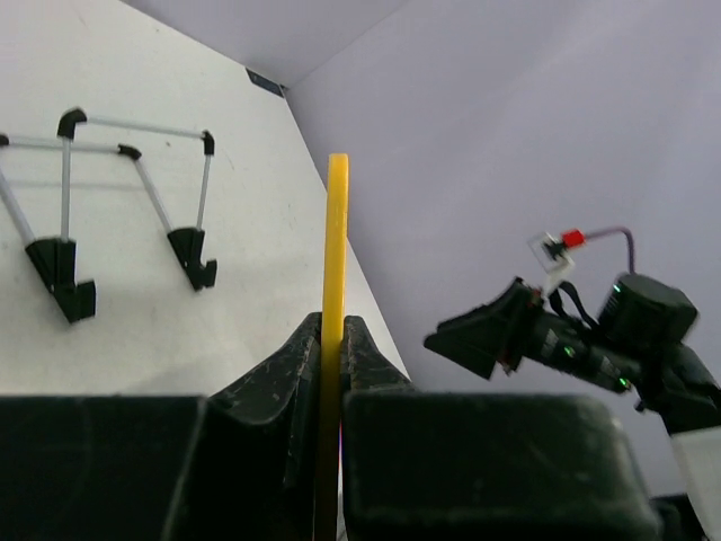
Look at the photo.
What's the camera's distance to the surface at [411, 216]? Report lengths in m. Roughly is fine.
0.88
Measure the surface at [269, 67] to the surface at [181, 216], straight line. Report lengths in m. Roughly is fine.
0.48
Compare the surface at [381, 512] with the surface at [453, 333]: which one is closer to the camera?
surface at [381, 512]
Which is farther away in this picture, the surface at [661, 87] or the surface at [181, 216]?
surface at [661, 87]
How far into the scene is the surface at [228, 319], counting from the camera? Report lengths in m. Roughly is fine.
0.51
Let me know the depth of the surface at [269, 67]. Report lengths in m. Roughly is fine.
0.85
